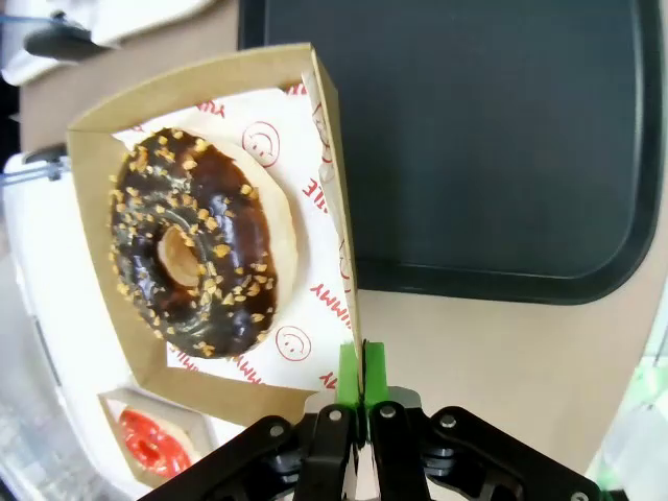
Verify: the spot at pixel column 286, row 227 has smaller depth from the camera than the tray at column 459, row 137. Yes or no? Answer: yes
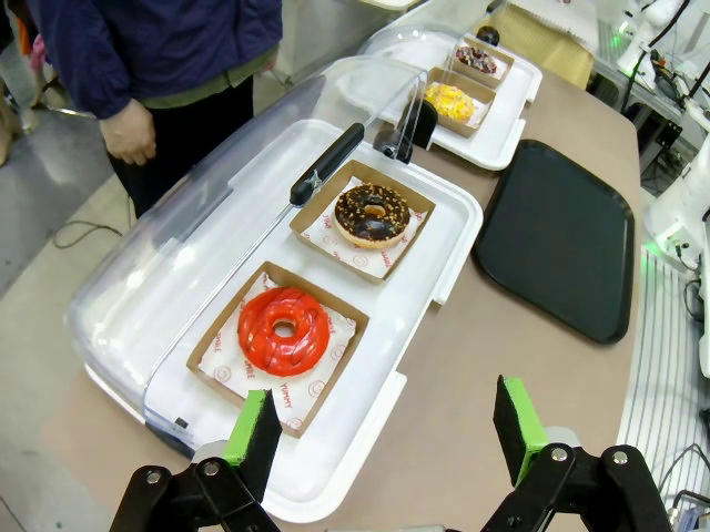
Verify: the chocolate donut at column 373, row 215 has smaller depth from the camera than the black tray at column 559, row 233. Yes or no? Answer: yes
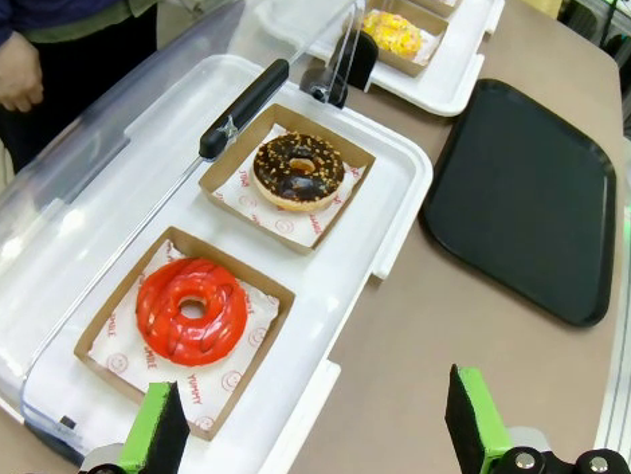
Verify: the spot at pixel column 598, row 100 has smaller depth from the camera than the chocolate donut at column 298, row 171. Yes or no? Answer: no
